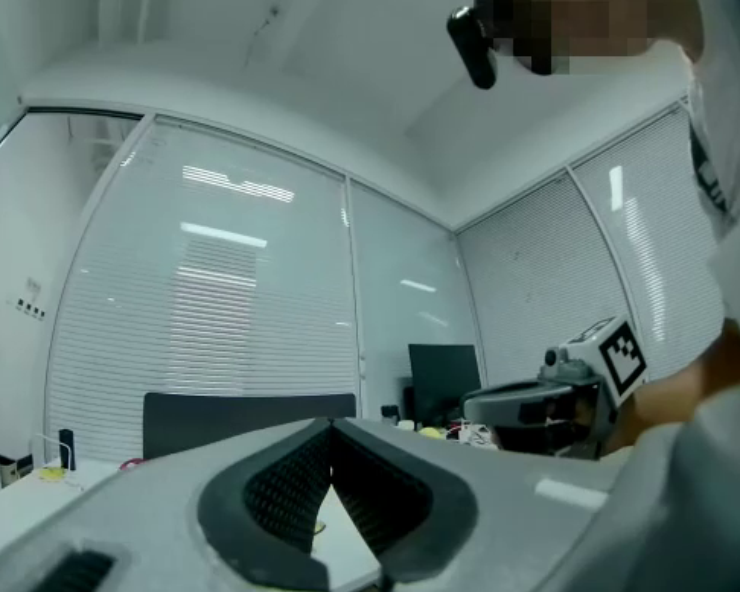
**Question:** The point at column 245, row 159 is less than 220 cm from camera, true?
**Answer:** Yes

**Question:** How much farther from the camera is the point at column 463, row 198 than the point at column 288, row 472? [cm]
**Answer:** Something like 216 cm.

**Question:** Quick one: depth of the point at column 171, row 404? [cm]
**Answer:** I'd estimate 51 cm.

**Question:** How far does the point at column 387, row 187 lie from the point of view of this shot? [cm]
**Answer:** 179 cm from the camera.

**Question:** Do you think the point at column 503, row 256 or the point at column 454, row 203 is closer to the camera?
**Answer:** It's the point at column 503, row 256.

